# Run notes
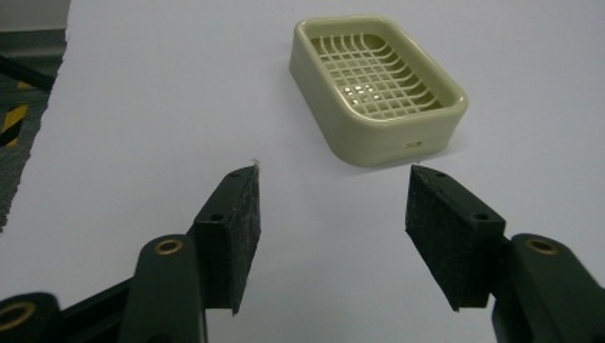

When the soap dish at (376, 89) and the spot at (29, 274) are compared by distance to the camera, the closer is the spot at (29, 274).
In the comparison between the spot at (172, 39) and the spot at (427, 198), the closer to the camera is the spot at (427, 198).
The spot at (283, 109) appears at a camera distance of 21.7 centimetres.
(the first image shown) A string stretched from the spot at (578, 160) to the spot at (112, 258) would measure 29.3 centimetres.
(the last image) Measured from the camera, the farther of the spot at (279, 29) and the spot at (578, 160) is the spot at (279, 29).
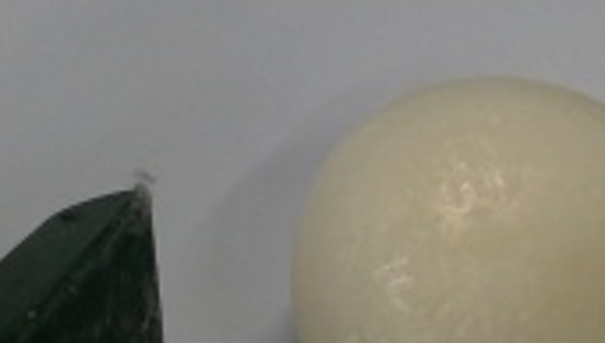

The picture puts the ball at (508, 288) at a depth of 10.8 centimetres.
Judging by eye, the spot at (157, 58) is 17.2 centimetres from the camera.
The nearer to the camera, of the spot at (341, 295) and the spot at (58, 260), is the spot at (58, 260).
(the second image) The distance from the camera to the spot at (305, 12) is 17.7 centimetres.
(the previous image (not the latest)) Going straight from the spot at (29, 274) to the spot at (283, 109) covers 16.1 centimetres.
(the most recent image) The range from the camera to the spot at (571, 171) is 11.6 centimetres.
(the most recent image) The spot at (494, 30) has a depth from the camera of 17.3 centimetres.
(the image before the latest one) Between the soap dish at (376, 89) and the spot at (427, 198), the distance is 13.8 centimetres.
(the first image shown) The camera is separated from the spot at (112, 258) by 14.3 centimetres.
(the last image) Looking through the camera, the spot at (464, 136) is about 12.1 centimetres away.
